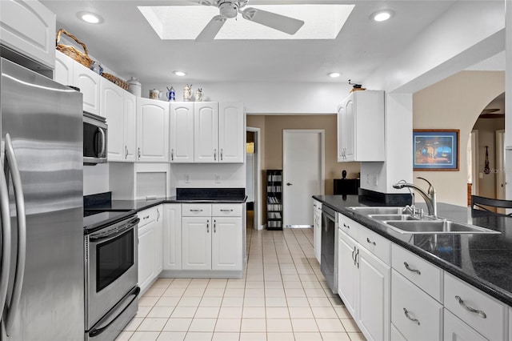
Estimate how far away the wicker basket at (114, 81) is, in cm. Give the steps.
Endpoints: (102, 72), (129, 87)
Physical size ≈ 32.2 cm
Size in pixels = √((129 - 102)² + (87 - 72)²) = 31 px
Focal length ≈ 310 px
Distance from the camera = focal length · physical size / size in pixels = 310 · 32.2 / 31 = 322.0 cm
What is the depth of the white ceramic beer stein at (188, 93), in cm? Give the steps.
Endpoints: (188, 84), (187, 101)
Physical size ≈ 22.2 cm
Size in pixels = √((188 - 187)² + (101 - 84)²) = 17 px
Distance from the camera = focal length · physical size / size in pixels = 310 · 22.2 / 17 = 404.8 cm
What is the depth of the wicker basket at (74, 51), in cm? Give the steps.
Endpoints: (56, 37), (93, 62)
Physical size ≈ 35.8 cm
Size in pixels = √((93 - 56)² + (62 - 37)²) = 45 px
Distance from the camera = focal length · physical size / size in pixels = 310 · 35.8 / 45 = 246.6 cm
